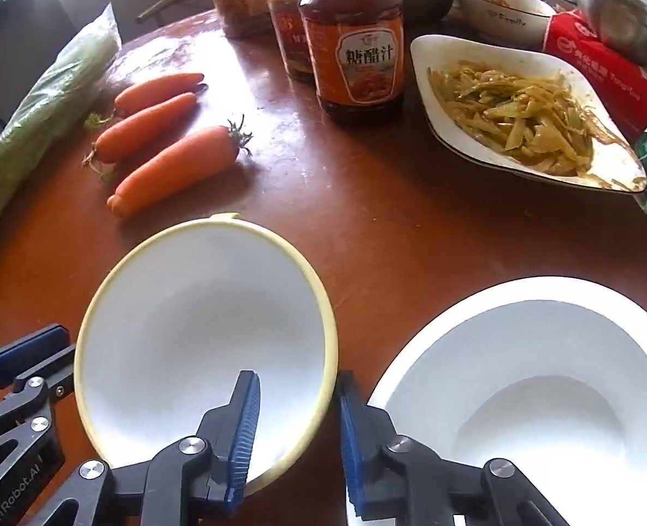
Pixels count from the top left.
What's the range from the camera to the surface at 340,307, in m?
0.16 m.
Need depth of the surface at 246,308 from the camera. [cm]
15 cm.
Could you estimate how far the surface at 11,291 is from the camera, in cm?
20 cm.
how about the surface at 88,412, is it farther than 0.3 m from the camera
No.
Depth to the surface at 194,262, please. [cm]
15 cm.
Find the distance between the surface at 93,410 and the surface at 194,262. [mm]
81 mm.
